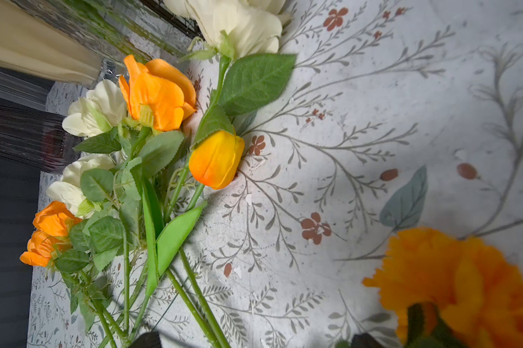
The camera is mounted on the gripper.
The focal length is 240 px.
Operator: how far in front of the tool tip is the orange bud at (216, 156), along the approach
Answer in a sentence.
Robot: The forward offset of the orange bud at (216, 156) from the gripper's fingertips along the tool axis is 10.5 centimeters.
Operator: What's the planar correction from the current tool axis to the orange bud at (216, 156)? Answer in a sentence.
Robot: To line the gripper up with the orange bud at (216, 156), it should move 3.0 centimeters left and 4.3 centimeters up.
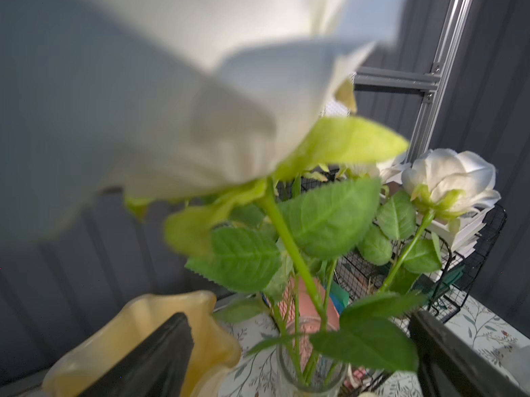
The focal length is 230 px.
Operator: how far in front of the tool tip is the green stem at (430, 215), along the approach
Answer in a sentence.
Robot: The forward offset of the green stem at (430, 215) from the gripper's fingertips along the tool axis is 11.1 centimeters.
Operator: What's the planar correction from the current tool axis to the cream-yellow wavy-rimmed vase? Answer in a sentence.
Robot: To line the gripper up with the cream-yellow wavy-rimmed vase, it should move 18.6 centimeters left and 12.8 centimeters down.
